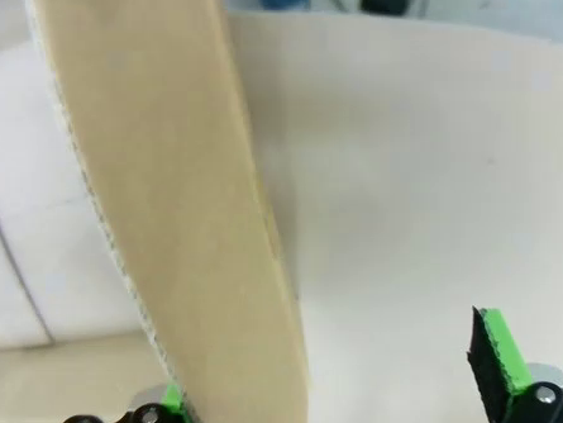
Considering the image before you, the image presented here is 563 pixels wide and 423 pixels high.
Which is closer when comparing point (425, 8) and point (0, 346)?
point (0, 346)

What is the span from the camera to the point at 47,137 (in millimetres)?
297

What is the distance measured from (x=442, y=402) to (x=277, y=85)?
1.111 ft

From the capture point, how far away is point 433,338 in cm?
38.1

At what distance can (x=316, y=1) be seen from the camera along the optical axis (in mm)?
1048

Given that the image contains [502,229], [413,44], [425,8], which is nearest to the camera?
[413,44]

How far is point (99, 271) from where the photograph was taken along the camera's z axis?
13.31 inches

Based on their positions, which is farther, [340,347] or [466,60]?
[340,347]

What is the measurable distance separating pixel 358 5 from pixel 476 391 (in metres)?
0.946

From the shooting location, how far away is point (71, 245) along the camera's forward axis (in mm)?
329

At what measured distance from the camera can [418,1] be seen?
1047 mm

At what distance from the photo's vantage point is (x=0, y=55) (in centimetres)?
27.2

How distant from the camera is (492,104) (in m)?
0.301

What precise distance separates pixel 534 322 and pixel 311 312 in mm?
213

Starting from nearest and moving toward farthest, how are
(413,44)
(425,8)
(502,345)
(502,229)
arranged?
(502,345) → (413,44) → (502,229) → (425,8)

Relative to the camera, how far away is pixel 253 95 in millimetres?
299

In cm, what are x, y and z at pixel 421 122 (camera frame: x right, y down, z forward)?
(9.7, -6.3, 30.8)

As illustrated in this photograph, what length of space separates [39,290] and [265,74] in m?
0.251

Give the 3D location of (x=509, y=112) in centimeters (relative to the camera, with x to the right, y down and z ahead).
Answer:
(16.5, -7.4, 30.3)

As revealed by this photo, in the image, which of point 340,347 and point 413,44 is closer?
point 413,44

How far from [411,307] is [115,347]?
24.3 centimetres

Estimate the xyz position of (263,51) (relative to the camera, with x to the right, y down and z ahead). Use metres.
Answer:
(-0.013, -0.104, 0.288)

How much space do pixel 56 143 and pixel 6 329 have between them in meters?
0.191
